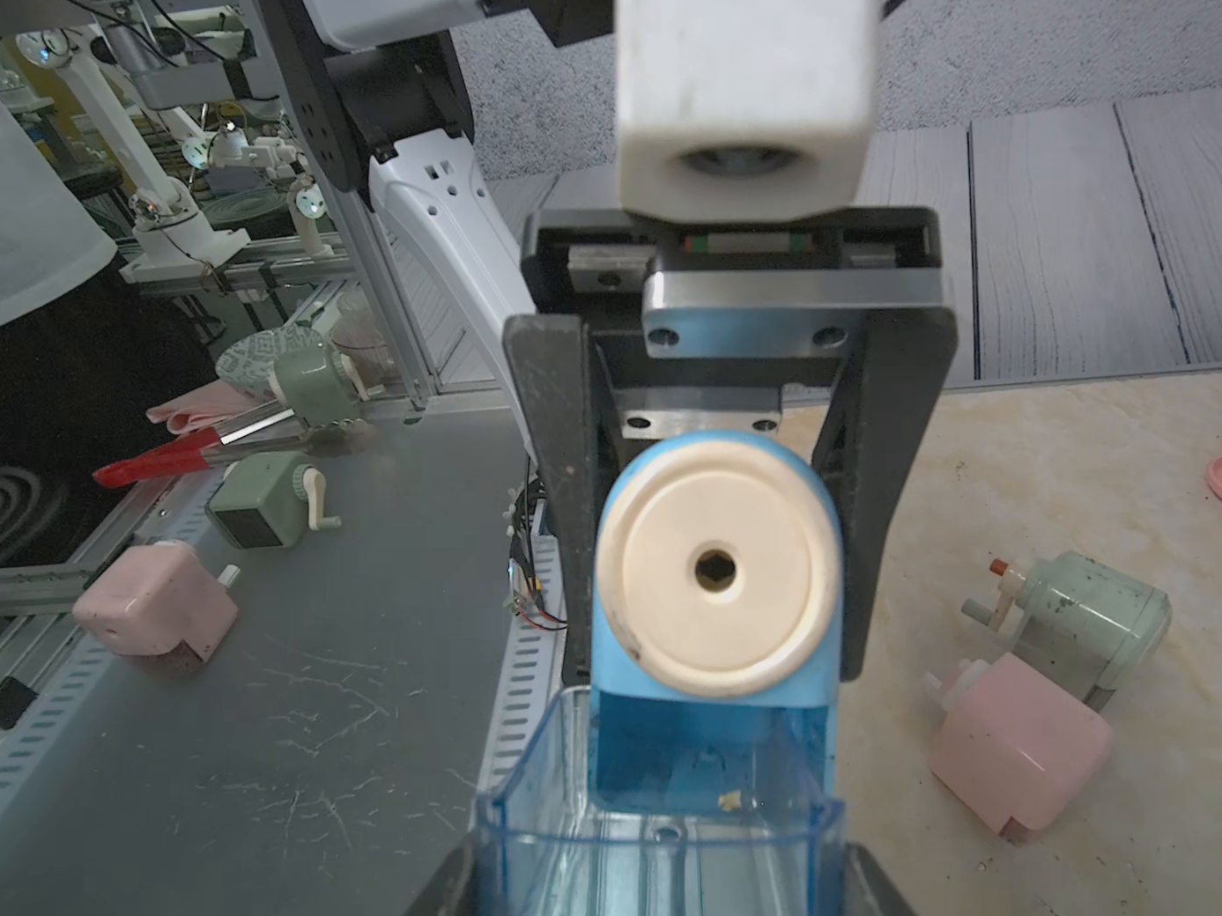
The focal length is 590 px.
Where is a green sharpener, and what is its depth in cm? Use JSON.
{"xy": [266, 505], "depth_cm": 51.4}
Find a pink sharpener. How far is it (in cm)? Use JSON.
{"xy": [160, 611], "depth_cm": 43.0}
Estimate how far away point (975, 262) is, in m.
0.615
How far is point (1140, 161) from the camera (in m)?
0.556
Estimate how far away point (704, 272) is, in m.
0.123
